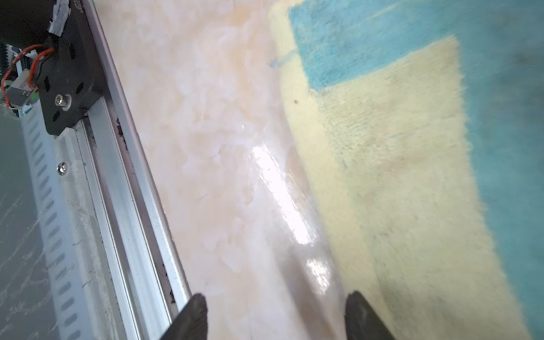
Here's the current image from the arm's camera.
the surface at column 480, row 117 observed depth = 10 cm
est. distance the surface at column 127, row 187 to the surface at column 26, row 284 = 14 cm
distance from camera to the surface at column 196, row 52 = 17 cm
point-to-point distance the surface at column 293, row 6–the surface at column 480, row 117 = 9 cm
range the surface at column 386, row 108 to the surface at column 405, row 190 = 3 cm
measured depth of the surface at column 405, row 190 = 11 cm
